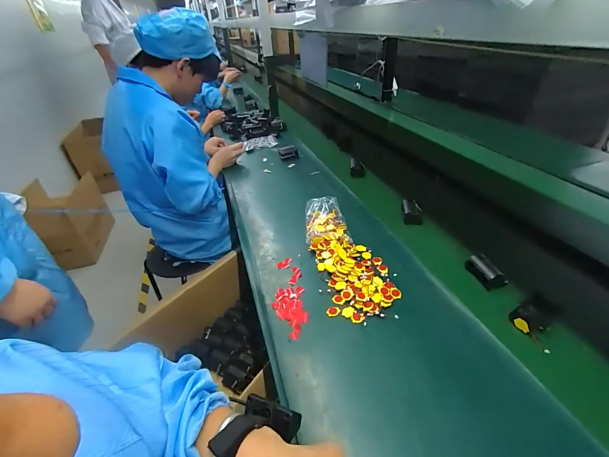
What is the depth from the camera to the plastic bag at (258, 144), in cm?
126.8
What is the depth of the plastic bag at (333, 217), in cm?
75.0
